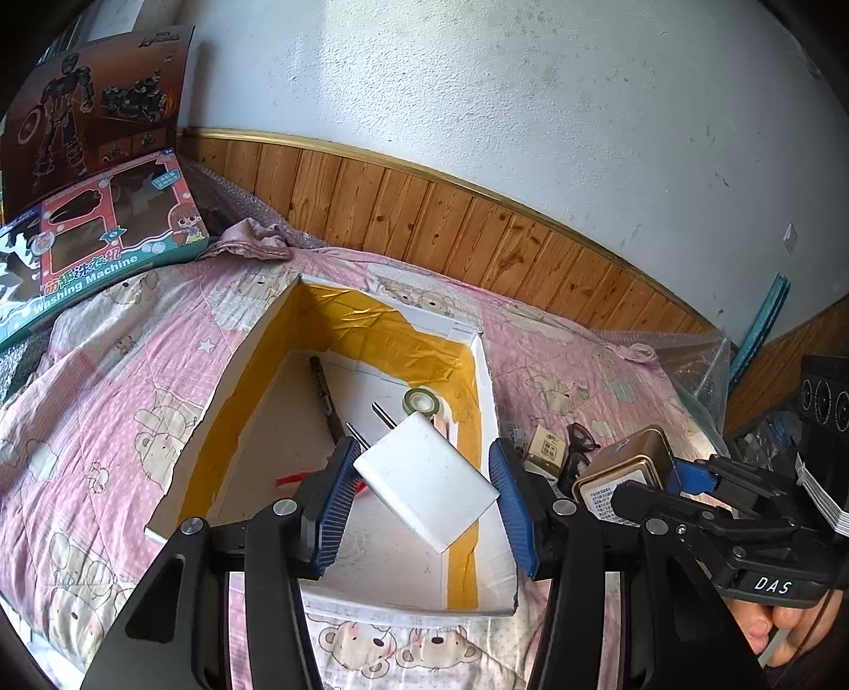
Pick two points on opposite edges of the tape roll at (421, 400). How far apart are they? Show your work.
Real span ≈ 5.1 cm
Opposite edges: (403, 398), (441, 405)
Span in pixels = √((441 - 403)² + (405 - 398)²) = 39 px
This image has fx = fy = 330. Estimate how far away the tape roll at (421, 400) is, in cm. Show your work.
Distance from the camera = focal length · real span / span in pixels = 330 · 5.1 / 39 = 43.2 cm
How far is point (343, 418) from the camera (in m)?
0.369
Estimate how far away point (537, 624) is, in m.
0.236
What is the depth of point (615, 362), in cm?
76.0
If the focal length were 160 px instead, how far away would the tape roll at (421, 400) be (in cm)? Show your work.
Distance from the camera = focal length · real span / span in pixels = 160 · 5.1 / 39 = 20.9 cm
